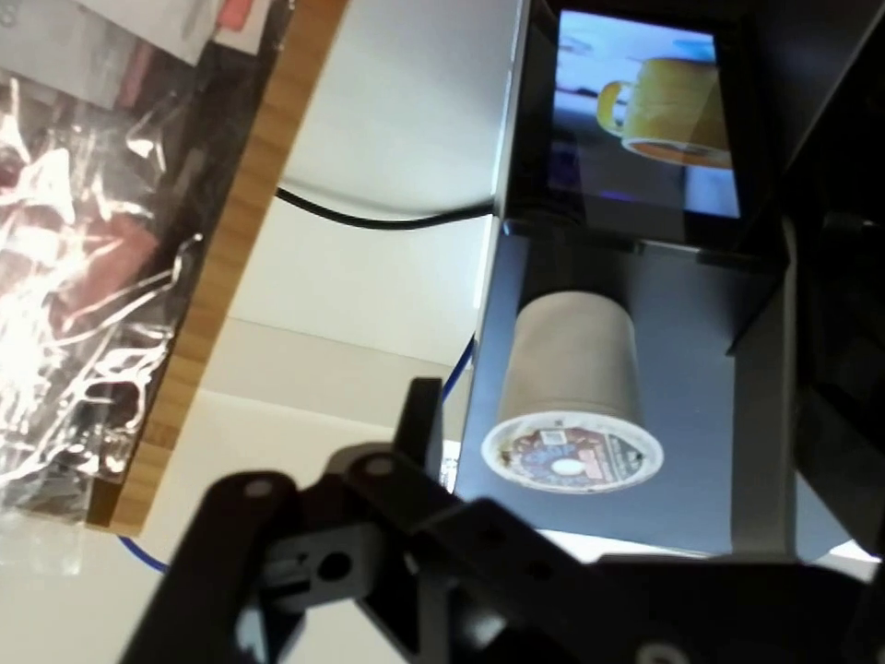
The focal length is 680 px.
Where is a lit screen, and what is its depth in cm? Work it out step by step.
Position in the image: (643, 120)
Edges: (554, 99), (726, 125)
Apparent size = sqrt((726 - 554)^2 + (125 - 99)^2) = 174 px
True size: about 5.6 cm
Depth = focal length * true size / apparent size = 680 * 5.6 / 174 = 21.9 cm
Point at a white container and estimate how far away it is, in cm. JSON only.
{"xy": [574, 369], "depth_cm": 18.0}
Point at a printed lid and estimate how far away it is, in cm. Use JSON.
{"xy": [574, 454], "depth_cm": 18.4}
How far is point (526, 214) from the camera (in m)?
0.183
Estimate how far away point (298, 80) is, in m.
0.127
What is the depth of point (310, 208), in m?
0.628
